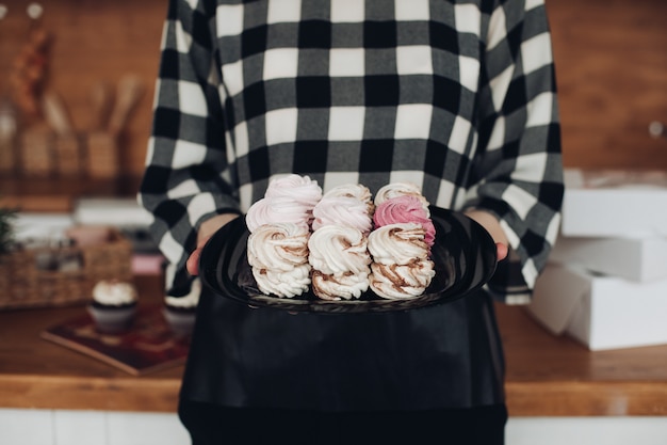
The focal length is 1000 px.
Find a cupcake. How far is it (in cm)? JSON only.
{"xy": [182, 310], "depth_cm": 132.6}
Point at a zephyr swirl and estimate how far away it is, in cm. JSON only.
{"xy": [402, 279], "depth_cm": 102.6}
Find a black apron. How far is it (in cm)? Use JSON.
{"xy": [344, 359], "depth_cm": 105.5}
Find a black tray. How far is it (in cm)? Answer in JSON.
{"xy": [449, 281], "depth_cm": 102.2}
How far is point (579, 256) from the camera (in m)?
1.404
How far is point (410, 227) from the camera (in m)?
1.025
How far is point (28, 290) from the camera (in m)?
1.488
